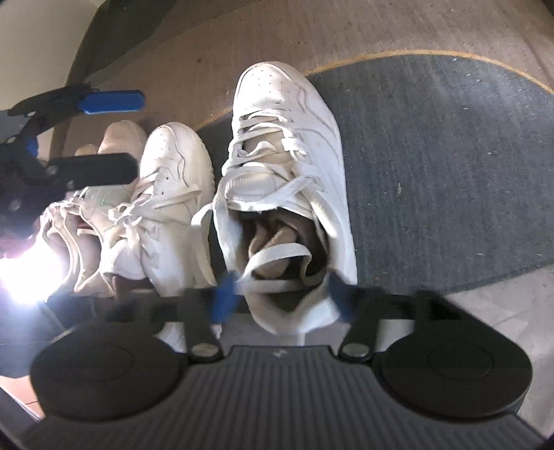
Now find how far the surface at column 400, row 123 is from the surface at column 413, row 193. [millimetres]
About 92 millimetres.
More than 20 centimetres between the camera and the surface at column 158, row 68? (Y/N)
Y.
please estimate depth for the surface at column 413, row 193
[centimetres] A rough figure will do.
About 27 centimetres.
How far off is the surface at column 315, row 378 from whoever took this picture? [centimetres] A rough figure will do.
About 5 centimetres.
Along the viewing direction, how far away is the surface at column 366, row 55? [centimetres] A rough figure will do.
About 30 centimetres.
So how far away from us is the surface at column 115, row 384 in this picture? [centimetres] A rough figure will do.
About 4 centimetres.
